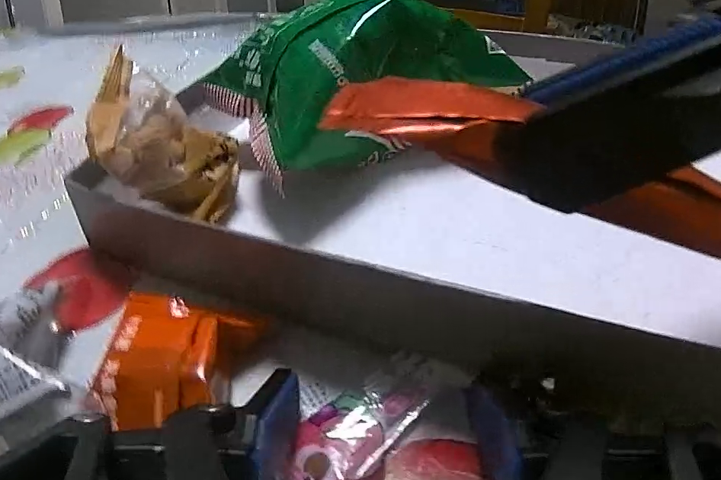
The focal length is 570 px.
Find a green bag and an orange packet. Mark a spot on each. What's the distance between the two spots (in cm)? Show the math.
Green bag: pixel (366, 33), depth ≈ 21.7 cm
Orange packet: pixel (171, 353), depth ≈ 15.5 cm
Gap across the image ≈ 13.0 cm
Depth gap = 21.7 - 15.5 = 6.2 cm
Distance = √(gap across the image² + depth gap²) = √(13.0² + 6.2²) = 14.4 cm
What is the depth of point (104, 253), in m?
0.228
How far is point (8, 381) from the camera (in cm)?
13.1
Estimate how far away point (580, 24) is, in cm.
304.2
